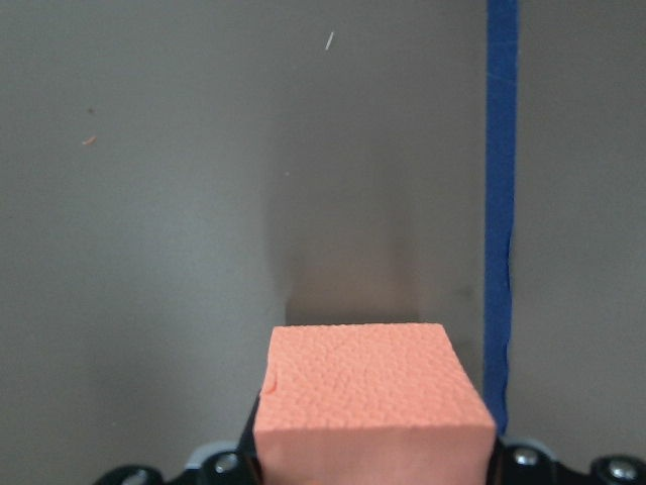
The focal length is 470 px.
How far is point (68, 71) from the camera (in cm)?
15.8
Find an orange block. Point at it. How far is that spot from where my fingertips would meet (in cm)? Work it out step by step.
Where the fingertips would meet: pixel (359, 413), depth ≈ 16.0 cm
Orange block: pixel (375, 404), depth ≈ 11.8 cm
Ahead = object depth − fingertip depth = 11.8 − 16.0 = -4.2 cm
Right of the fingertips ≈ 0.1 cm
Down from the fingertips ≈ -1.7 cm
Straight-line distance = √(ahead² + right² + down²) = √((-4.2)² + 0.1² + (-1.7)²) = 4.5 cm
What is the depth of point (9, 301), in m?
0.18
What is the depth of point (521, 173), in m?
0.16
